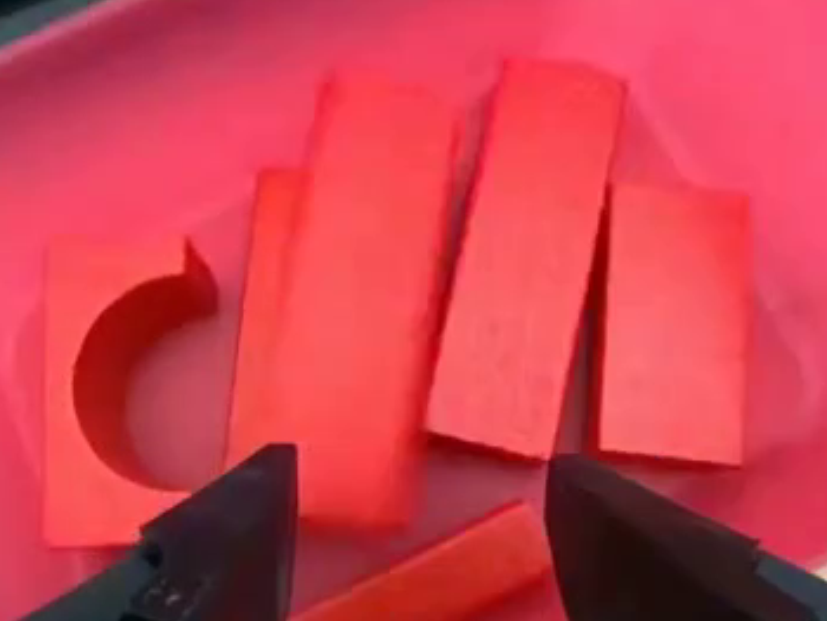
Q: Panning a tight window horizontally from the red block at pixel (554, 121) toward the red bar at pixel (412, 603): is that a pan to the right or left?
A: left
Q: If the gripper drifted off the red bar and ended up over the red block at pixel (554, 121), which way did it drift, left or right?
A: right
